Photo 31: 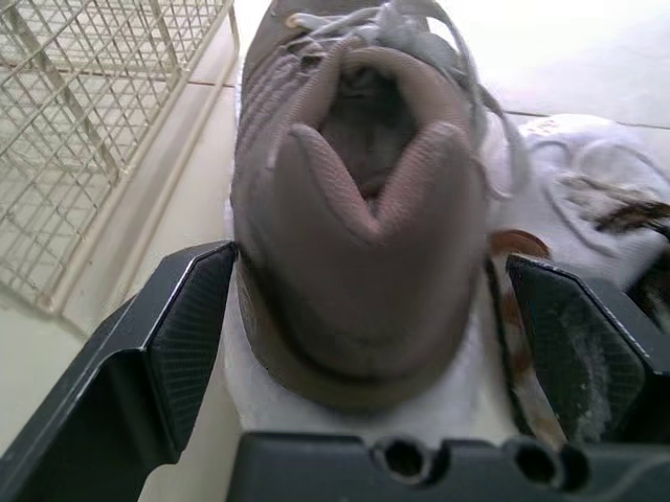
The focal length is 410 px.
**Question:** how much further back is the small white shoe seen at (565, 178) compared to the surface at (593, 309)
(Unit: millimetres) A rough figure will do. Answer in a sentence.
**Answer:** The small white shoe seen at (565, 178) is more remote from the camera than the surface at (593, 309) by 103 millimetres.

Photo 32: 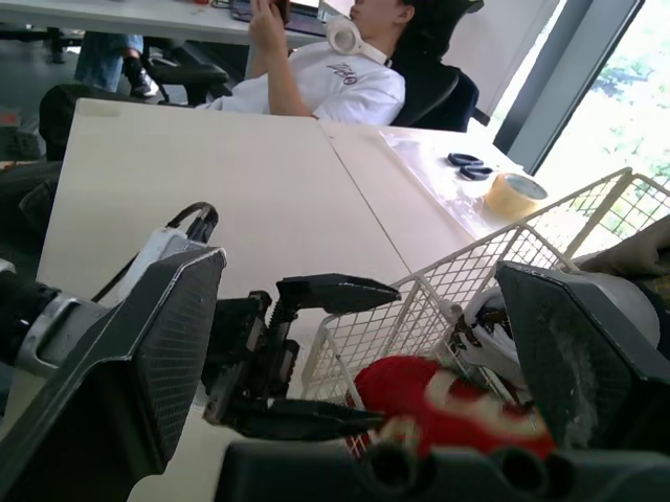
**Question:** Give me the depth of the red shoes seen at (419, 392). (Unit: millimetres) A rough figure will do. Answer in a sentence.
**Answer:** The range from the camera to the red shoes seen at (419, 392) is 233 millimetres.

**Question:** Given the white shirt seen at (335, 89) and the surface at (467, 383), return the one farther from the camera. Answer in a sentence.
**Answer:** Of the white shirt seen at (335, 89) and the surface at (467, 383), the one sitting further away is the white shirt seen at (335, 89).

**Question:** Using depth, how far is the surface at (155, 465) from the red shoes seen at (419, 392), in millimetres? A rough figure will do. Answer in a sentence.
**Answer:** The estimated distance from the red shoes seen at (419, 392) to the surface at (155, 465) is 187 millimetres.

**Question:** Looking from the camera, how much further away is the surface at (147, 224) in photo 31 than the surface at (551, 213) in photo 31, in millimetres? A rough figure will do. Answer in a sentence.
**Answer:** The additional distance from the camera to the surface at (147, 224) in photo 31, beyond the surface at (551, 213) in photo 31, is 25 millimetres.

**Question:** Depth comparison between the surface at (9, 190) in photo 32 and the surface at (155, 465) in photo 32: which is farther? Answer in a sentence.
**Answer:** Between the surface at (9, 190) in photo 32 and the surface at (155, 465) in photo 32, the greater distance from the camera belongs to the surface at (9, 190) in photo 32.

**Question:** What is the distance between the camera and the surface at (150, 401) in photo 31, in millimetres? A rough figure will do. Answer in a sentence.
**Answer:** In camera coordinates, the surface at (150, 401) in photo 31 has a depth of 63 millimetres.

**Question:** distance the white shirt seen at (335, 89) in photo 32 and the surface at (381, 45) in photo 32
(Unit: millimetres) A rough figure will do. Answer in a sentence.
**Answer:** As the crow flies, the white shirt seen at (335, 89) in photo 32 to the surface at (381, 45) in photo 32 is 166 millimetres.

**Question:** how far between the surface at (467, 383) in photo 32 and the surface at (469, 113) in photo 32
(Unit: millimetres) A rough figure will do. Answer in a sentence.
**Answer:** The segment joining the surface at (467, 383) in photo 32 and the surface at (469, 113) in photo 32 has a length of 797 millimetres.

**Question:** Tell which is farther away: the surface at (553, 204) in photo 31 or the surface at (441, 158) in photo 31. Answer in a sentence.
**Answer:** As for the surface at (553, 204) in photo 31 and the surface at (441, 158) in photo 31, the farther away is the surface at (553, 204) in photo 31.

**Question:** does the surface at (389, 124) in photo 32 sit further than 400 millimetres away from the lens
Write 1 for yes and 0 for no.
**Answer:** 1

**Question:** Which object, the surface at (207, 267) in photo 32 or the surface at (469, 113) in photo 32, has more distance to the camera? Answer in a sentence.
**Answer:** Of the surface at (207, 267) in photo 32 and the surface at (469, 113) in photo 32, the one with the larger depth is the surface at (469, 113) in photo 32.

